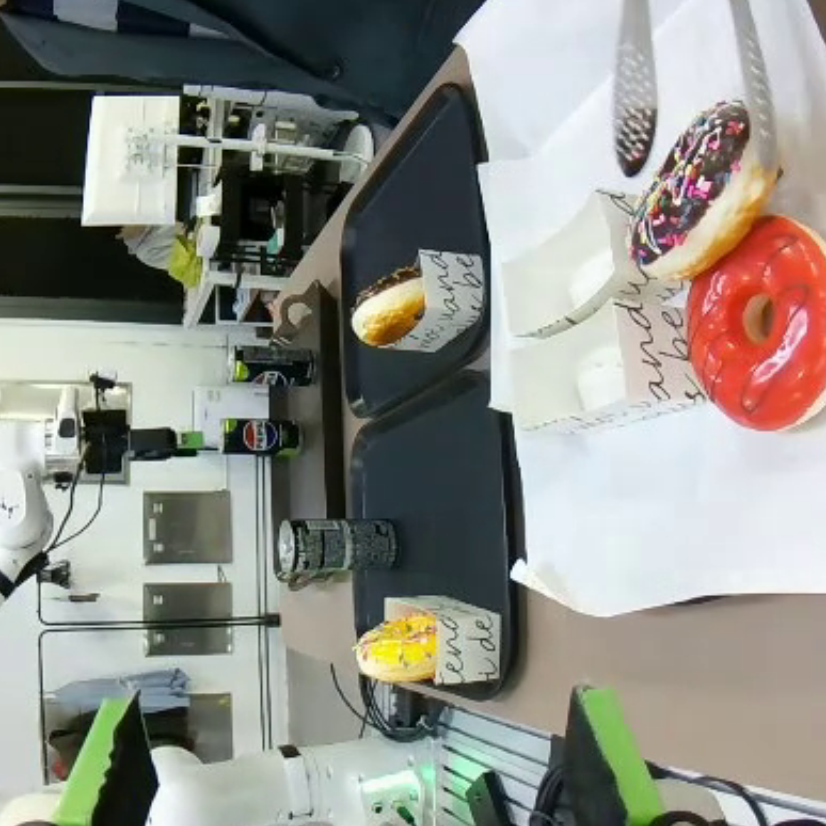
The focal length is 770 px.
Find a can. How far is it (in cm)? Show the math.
Position in the image: (263, 366)
Edges: (229, 366), (314, 366)
Size in the image = 314 - 229 = 85 px
Actual size ~ 11.5 cm
Depth = focal length * actual size / size in the image = 770 * 11.5 / 85 = 104.2 cm
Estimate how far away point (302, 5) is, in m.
0.641
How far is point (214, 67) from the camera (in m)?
0.721
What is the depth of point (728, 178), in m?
0.268
